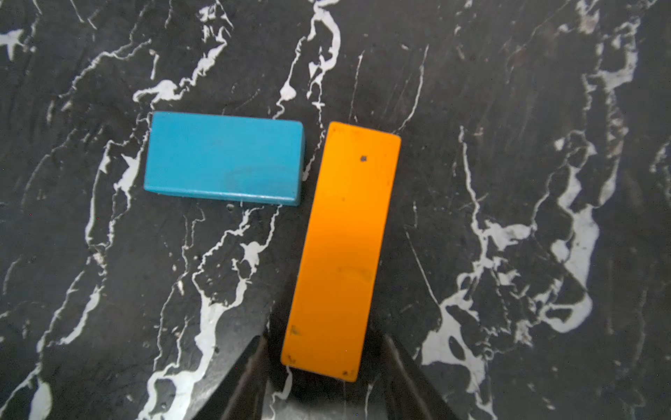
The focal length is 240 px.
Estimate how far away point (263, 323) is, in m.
0.097
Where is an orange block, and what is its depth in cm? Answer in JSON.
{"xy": [327, 324], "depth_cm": 8.3}
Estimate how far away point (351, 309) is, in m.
0.083
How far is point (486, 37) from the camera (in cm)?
10.6
